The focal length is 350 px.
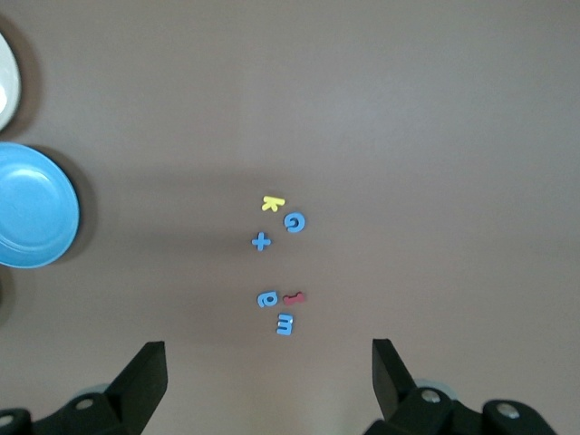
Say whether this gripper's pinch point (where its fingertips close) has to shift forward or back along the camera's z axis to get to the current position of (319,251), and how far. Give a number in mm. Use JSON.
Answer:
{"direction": "forward", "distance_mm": 408}

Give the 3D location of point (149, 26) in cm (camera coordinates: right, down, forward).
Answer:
(-20.7, -28.0, 50.6)

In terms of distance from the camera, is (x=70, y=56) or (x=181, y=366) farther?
(x=181, y=366)

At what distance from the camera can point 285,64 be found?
512mm

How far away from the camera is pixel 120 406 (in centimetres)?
11.3

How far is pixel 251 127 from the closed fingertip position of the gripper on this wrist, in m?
0.42

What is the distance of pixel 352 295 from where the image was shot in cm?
58.8

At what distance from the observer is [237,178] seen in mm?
551

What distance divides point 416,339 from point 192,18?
62.1 cm

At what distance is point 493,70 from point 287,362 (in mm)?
569

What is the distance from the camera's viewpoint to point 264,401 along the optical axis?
0.64m

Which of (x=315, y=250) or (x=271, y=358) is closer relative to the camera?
(x=315, y=250)

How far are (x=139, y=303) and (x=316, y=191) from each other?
0.36m

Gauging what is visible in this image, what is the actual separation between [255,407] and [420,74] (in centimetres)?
62.9

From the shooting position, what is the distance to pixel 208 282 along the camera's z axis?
59.0 centimetres

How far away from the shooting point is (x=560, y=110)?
51.4cm

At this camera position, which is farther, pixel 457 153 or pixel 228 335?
pixel 228 335

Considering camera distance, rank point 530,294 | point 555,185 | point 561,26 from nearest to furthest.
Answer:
point 561,26, point 555,185, point 530,294

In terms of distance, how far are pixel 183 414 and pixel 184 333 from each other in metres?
0.17

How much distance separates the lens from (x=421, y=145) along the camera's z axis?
0.53 m

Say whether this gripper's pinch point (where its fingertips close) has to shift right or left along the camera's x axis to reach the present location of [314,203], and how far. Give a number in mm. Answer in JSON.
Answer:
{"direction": "right", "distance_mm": 46}

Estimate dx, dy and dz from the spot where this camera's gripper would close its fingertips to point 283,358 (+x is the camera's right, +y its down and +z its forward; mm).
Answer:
(-5, 187, 454)

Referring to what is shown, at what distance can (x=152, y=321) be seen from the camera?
1.998 feet

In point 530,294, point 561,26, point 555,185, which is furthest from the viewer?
point 530,294

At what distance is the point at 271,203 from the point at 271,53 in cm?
22.2

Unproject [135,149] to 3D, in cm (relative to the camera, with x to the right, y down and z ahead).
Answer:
(-24.4, -10.9, 54.5)

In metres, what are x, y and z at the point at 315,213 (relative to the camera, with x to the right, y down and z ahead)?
(0.038, -0.009, 0.559)
